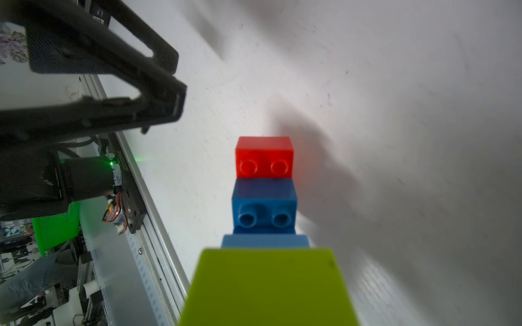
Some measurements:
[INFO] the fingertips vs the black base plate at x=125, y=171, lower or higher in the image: Lower.
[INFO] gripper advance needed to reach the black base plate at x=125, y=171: 19.5 cm.
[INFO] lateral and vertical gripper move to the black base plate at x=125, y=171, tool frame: 22.1 cm left; 5.7 cm down.
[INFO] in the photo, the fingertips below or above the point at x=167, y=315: Above.
